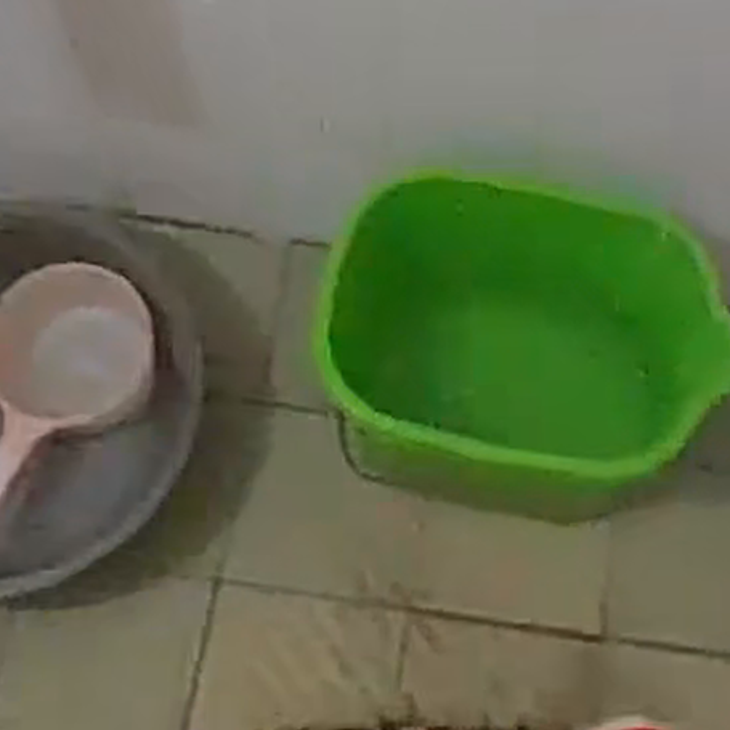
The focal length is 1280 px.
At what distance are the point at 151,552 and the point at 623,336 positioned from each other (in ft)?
1.71

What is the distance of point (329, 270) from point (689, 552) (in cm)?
47.9

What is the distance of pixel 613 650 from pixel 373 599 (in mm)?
241

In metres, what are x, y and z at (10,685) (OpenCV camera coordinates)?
(-0.342, 0.311, 1.268)

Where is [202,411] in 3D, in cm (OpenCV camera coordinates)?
(-16.3, 4.7, 130.9)

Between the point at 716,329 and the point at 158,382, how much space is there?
559mm

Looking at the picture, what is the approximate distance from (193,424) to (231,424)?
0.127 ft

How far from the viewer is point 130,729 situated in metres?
1.26

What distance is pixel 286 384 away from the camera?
1.31 m

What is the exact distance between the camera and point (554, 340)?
3.737 ft

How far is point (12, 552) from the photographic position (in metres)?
1.28

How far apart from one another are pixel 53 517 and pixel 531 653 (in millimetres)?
489

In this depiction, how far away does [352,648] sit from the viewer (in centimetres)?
126.9

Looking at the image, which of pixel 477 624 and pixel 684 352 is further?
pixel 477 624

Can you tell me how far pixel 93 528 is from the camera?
1296 mm

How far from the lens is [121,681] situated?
127.7 centimetres

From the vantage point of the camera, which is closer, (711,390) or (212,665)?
(711,390)

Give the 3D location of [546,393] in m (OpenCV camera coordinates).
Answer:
(0.165, 0.027, 1.155)

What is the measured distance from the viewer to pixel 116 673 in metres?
1.28

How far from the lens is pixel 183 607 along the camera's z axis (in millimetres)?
1294
